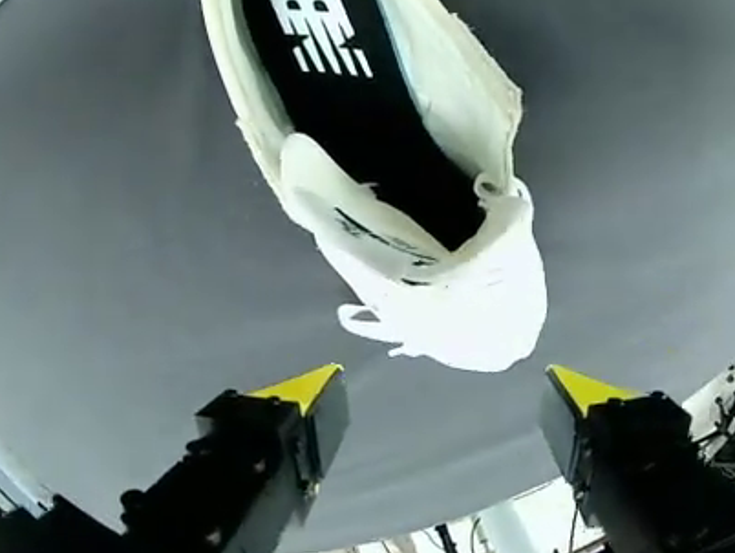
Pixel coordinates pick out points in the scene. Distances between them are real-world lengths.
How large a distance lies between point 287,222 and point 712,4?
0.38 metres

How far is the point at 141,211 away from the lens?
0.21 meters

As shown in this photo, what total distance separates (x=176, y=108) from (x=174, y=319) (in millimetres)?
140

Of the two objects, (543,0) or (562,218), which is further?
(562,218)

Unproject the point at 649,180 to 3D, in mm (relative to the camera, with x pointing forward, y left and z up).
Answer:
(230, -215, 70)

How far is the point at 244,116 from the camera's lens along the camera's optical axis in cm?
12.4

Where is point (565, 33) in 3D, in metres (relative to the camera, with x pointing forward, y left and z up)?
(0.179, -0.118, 0.150)

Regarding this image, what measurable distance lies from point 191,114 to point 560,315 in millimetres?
297

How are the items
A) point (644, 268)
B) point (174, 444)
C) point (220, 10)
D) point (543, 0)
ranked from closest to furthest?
point (220, 10)
point (543, 0)
point (644, 268)
point (174, 444)

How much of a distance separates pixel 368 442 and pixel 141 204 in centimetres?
25.8

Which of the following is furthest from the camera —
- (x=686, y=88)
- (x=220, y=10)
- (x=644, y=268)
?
(x=644, y=268)

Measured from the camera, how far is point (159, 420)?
296 millimetres

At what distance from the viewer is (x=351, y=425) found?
0.31m

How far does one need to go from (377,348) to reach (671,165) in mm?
274

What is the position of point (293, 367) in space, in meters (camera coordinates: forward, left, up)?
(0.275, 0.056, -0.066)

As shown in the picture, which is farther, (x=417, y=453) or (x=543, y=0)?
(x=417, y=453)

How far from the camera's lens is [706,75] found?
18.9 cm

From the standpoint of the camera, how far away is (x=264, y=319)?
0.835 feet

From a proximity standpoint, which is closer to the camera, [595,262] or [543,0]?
[543,0]

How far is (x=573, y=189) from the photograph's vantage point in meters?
0.23

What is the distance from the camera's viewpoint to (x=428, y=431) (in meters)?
0.32

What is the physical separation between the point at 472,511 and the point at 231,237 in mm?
427

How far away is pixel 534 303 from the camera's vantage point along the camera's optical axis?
0.670 ft
